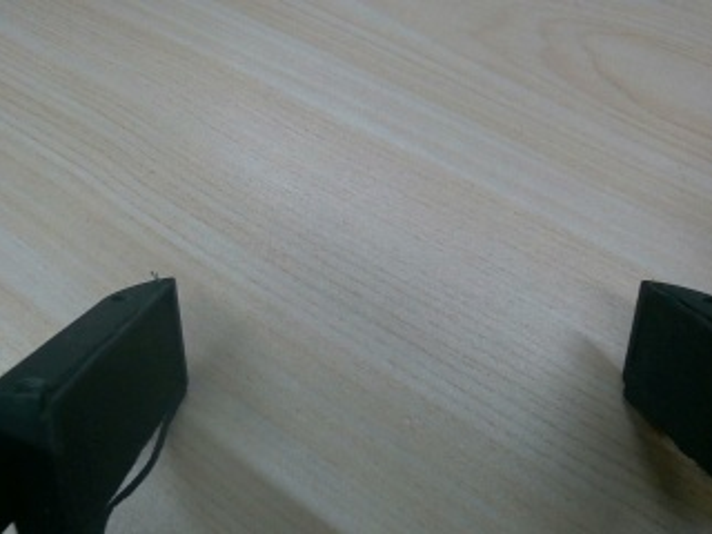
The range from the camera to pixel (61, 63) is 14.5 centimetres.
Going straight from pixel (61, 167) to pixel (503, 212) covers 11.4 centimetres.
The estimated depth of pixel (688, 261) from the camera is 11.1 centimetres.
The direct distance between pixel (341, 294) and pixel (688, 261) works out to 8.1 centimetres.
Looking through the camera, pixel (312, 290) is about 10.9 centimetres away.
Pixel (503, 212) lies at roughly 11.8 centimetres from the camera.
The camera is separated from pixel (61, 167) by 12.6 centimetres.
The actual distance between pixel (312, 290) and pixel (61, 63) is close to 10.9 centimetres.
